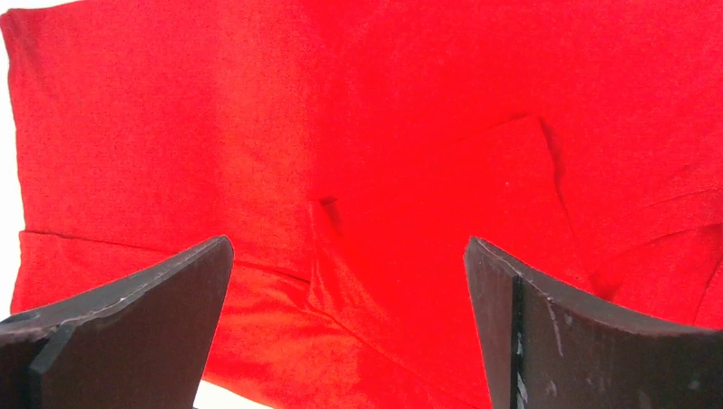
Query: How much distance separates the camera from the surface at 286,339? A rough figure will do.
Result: 0.30 m.
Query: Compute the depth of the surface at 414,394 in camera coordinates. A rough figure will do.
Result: 0.26 m.
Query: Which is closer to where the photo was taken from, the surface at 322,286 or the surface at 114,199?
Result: The surface at 322,286.
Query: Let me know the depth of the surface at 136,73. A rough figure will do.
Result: 0.34 m.
